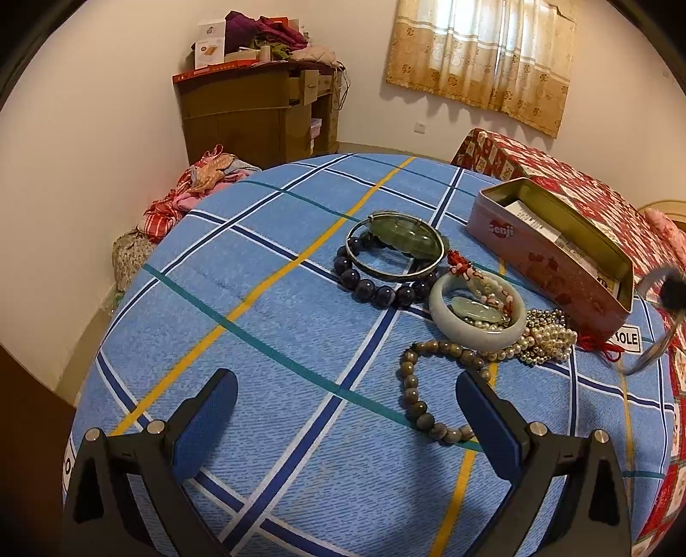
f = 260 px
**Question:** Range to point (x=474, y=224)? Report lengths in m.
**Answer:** 0.243

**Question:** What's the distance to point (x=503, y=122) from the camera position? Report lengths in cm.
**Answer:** 151.8

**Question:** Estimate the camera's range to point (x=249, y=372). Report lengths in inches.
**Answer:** 5.1

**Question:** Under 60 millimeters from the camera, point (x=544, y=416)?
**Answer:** No

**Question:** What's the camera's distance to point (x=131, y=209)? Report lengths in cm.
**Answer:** 79.4

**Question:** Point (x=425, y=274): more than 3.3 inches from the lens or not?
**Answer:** Yes

